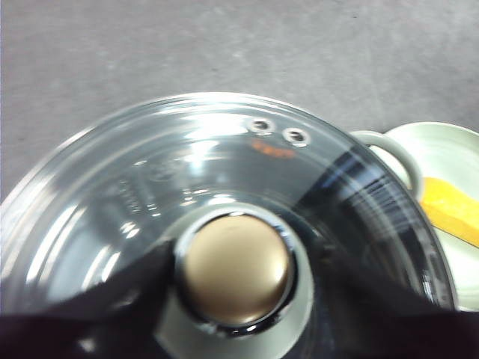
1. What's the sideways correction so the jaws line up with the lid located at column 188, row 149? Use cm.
left: 3.6 centimeters
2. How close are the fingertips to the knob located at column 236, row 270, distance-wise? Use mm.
approx. 11 millimeters
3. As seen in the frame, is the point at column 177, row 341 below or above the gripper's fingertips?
below
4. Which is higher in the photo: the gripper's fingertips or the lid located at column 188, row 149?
the lid located at column 188, row 149
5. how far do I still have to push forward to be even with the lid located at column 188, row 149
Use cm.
approx. 9.5 centimeters
